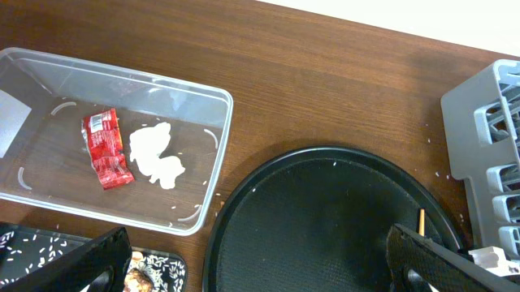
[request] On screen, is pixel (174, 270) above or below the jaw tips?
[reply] below
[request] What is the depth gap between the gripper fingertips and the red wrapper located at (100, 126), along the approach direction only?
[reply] 296 millimeters
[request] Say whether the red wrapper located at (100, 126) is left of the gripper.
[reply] yes
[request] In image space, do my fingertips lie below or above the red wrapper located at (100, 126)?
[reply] below
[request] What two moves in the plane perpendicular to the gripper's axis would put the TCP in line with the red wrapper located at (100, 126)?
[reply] left: 241 millimeters / down: 74 millimeters
